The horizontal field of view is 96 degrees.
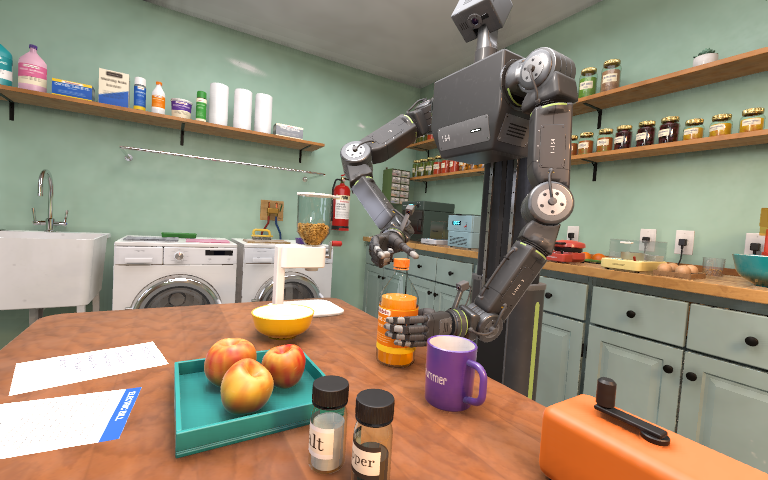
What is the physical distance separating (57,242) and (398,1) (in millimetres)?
2265

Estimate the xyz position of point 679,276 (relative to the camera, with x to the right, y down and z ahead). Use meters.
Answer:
(1.067, 0.132, 1.261)

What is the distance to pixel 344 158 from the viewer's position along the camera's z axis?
1020mm

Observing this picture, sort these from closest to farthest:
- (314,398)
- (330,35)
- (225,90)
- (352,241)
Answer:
1. (314,398)
2. (225,90)
3. (330,35)
4. (352,241)

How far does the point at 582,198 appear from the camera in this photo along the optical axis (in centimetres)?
207.6

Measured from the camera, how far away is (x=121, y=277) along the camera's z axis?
1845mm

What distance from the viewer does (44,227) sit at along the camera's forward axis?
6.956ft

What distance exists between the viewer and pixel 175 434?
41.0cm

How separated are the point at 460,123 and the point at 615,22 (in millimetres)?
1714

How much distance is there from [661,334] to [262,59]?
9.756ft

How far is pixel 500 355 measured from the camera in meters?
1.054

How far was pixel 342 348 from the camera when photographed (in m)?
0.772

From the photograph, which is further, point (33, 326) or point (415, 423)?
point (33, 326)

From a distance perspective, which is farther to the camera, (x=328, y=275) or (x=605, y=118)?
(x=328, y=275)

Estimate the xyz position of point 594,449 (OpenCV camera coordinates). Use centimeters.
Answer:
(21.0, 20.9, 34.9)

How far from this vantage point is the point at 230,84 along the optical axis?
2.591 m

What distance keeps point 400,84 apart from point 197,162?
195.6 centimetres

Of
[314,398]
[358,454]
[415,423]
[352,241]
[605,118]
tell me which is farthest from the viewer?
[352,241]

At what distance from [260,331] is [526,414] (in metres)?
0.556

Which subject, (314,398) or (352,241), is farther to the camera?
(352,241)

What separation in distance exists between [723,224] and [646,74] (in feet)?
2.775

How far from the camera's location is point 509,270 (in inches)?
29.41

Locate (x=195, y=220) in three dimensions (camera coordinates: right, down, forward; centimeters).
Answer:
(-136.8, -14.2, 253.6)
